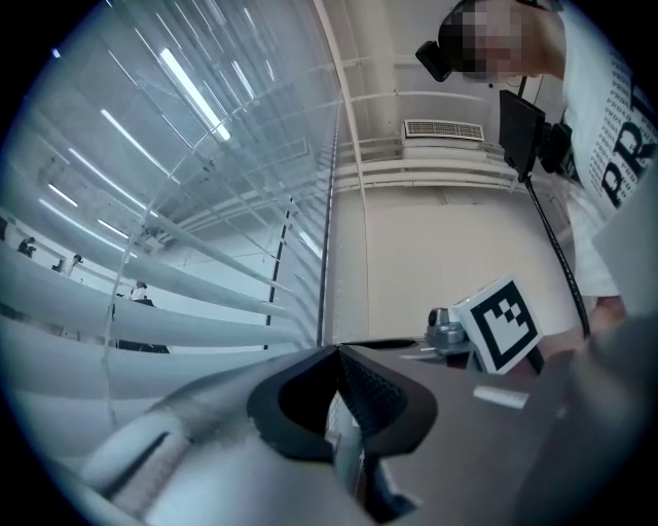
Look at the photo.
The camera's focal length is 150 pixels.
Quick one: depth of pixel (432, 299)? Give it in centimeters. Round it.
142 centimeters.
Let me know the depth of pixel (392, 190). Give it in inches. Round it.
79 inches.
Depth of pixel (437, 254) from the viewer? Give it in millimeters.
1582 millimeters.
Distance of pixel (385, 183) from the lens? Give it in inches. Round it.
65 inches.
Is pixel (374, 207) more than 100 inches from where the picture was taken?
No.
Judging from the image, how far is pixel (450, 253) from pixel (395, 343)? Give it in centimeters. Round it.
193 centimeters.
